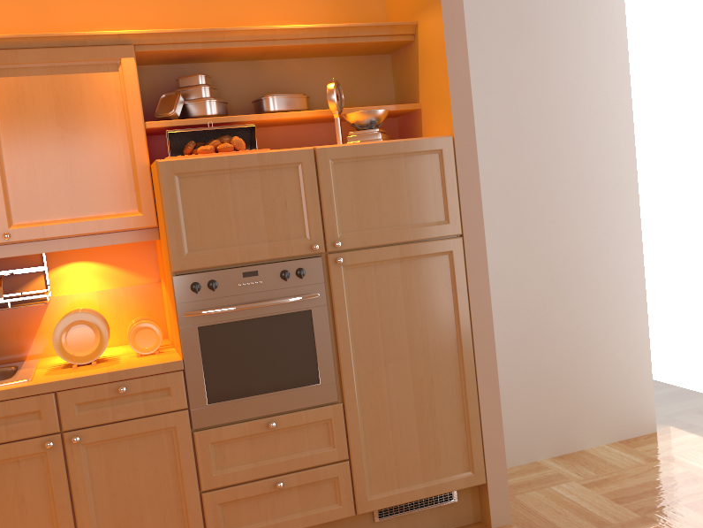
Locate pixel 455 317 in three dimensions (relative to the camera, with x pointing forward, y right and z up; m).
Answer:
(3.28, 0.44, -0.22)

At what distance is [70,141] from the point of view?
3.04m

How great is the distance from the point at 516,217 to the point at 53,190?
222 cm

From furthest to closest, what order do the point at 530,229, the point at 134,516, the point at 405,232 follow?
the point at 530,229
the point at 405,232
the point at 134,516

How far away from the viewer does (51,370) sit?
9.92 ft

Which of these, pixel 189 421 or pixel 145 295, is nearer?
pixel 189 421

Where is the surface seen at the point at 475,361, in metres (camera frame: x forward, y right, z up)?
(3.31, 0.53, -0.41)

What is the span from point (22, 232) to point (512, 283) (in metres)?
2.33

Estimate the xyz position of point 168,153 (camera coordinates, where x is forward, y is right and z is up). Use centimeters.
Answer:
(309, -72, 43)

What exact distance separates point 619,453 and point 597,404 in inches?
11.0

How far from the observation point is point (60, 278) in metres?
3.35

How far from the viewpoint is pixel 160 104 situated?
10.7ft

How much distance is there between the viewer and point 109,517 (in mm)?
2884

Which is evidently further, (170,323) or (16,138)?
(170,323)

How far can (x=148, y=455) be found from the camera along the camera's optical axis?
2.92 meters

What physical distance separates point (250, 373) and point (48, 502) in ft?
2.76

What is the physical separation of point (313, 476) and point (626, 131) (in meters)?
2.51

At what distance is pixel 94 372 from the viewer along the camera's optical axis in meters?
2.87

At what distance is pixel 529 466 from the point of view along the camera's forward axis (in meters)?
4.06

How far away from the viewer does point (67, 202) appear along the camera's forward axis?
3.05 m

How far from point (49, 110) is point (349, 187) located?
1175 millimetres

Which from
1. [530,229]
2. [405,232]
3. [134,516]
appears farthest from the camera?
[530,229]

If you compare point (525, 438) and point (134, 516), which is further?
point (525, 438)
